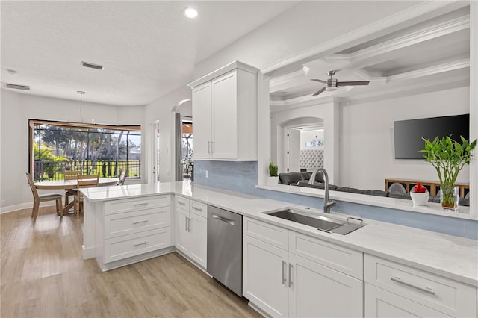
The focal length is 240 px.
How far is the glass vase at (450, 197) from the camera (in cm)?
151.8
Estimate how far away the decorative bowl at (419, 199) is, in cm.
163.2
